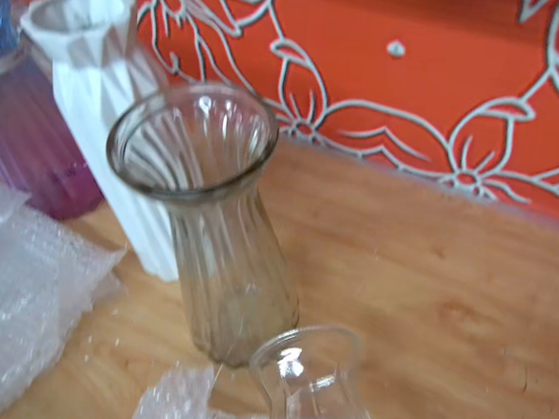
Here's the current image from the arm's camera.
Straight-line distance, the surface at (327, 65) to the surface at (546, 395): 16.4 inches.
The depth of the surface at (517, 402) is 13.1 inches.
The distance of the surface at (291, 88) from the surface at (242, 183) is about 13.8 inches.
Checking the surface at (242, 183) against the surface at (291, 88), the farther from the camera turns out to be the surface at (291, 88).
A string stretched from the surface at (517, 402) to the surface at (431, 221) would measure 8.3 inches.
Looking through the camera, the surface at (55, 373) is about 15.7 inches away.
